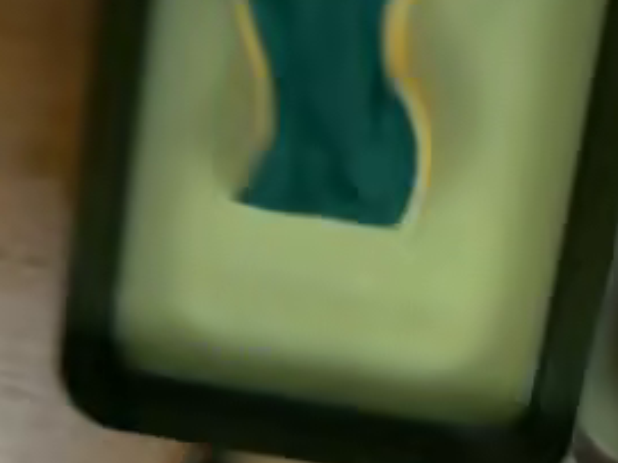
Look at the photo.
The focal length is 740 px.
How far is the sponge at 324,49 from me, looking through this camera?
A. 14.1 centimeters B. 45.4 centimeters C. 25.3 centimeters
C
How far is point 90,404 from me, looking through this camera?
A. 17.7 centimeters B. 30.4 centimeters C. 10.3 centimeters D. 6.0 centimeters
B
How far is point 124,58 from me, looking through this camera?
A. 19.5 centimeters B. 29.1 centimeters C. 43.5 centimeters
B
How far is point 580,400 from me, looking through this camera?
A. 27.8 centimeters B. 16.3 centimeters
A
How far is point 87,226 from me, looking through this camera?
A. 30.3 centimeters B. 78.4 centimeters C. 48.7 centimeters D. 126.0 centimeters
A
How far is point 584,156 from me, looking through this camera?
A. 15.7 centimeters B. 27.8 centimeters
B
